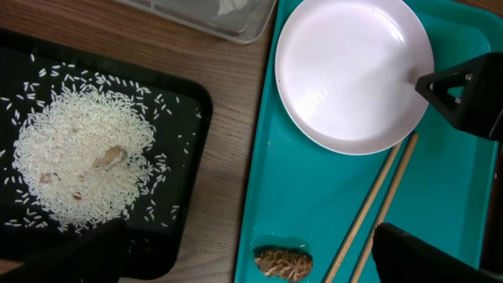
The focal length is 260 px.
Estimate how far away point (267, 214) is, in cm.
28.4
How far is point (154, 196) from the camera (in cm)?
26.4
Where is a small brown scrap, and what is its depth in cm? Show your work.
Position in the image: (285, 263)
Opposite edges: (255, 262), (312, 267)
Size in pixels = √((312 − 255)² + (267 − 262)²) = 57 px
Physical size ≈ 6.2 cm
Distance from the camera = focal length × physical size / size in pixels = 260 × 6.2 / 57 = 28.3 cm
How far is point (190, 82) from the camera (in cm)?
23.1
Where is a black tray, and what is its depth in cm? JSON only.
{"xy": [25, 242], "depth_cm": 24.1}
